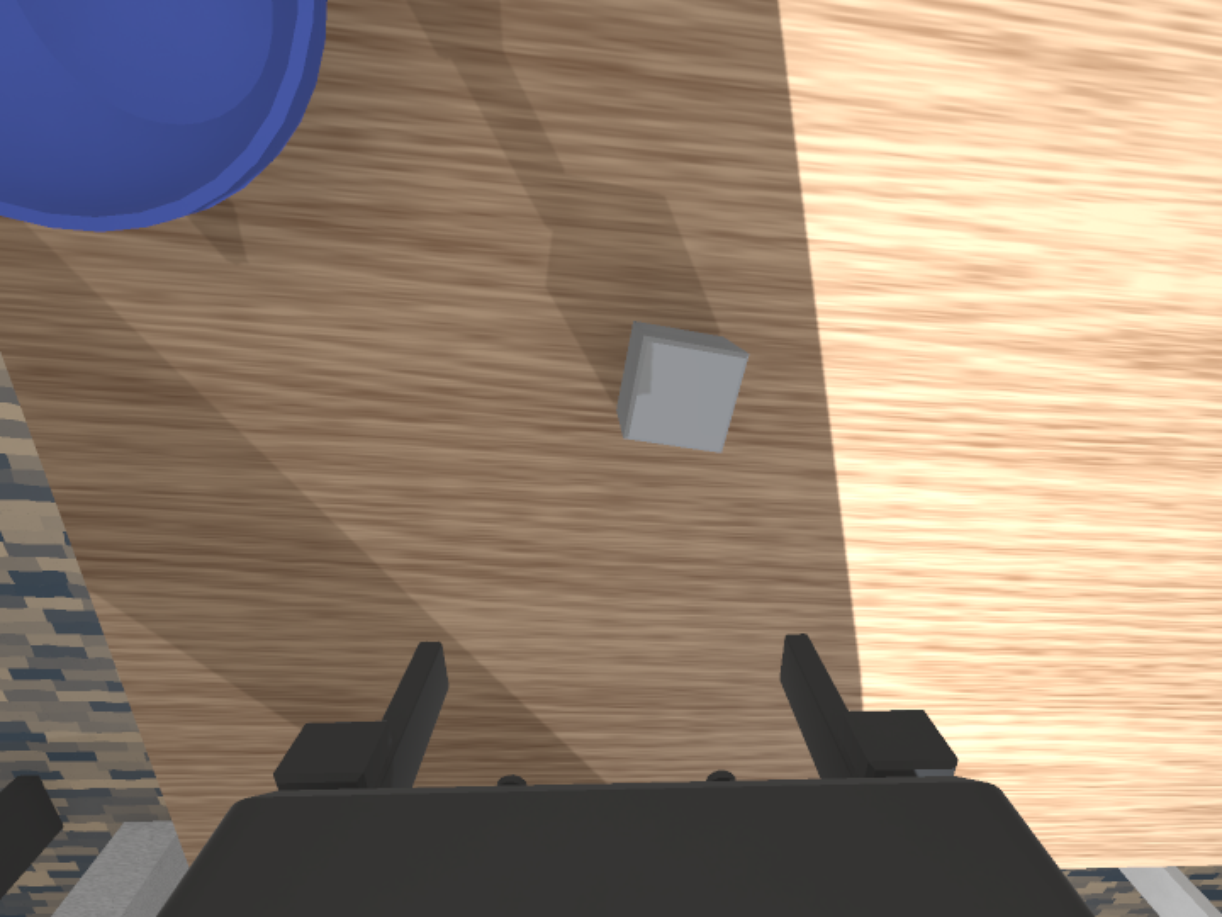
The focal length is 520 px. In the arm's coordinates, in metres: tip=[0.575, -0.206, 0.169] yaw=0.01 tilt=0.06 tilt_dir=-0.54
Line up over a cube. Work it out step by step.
Cube: pixel (679, 388)
Spot straight below the gripper: (601, 517)
Error right in the image ≈ 0.024 m
Error up in the image ≈ 0.060 m
Image right, in the arm's axes = (cos(yaw), sin(yaw)) = (cos(0.01), sin(0.01)) = (1.000, 0.010)
Image up, in the arm's axes = (-sin(yaw), cos(yaw)) = (-0.010, 1.000)
Move = error right × image right + error up × image up = 0.024 × (1.000, 0.010) + 0.060 × (-0.010, 1.000) = (0.023, 0.060) m
Goal = tip + move = (0.575, -0.206) + (0.023, 0.060) = (0.598, -0.146) m
Length of the move = √(0.023² + 0.060²) = 0.064 m
Lined up before moving (within 0.02 m)? 0.064 ≥ 0.02, so no
